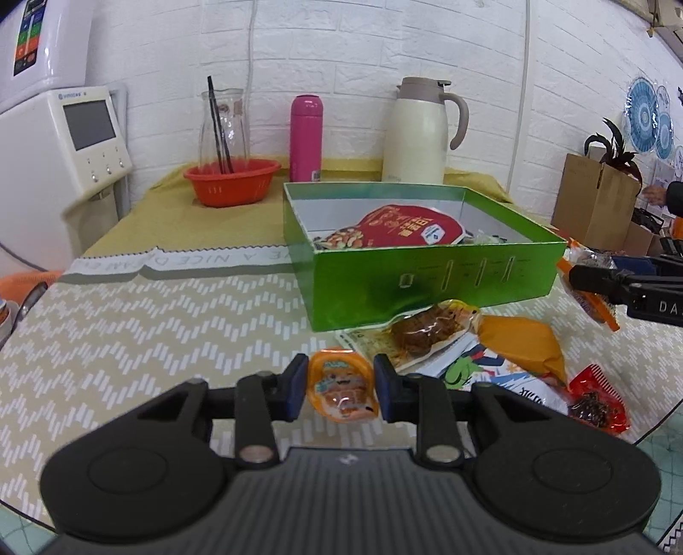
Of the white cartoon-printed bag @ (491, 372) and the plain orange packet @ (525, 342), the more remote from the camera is the plain orange packet.
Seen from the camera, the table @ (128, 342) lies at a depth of 8.3 in.
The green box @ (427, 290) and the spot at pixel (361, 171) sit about 19.5 in from each other.
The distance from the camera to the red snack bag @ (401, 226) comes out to 12.2 in.
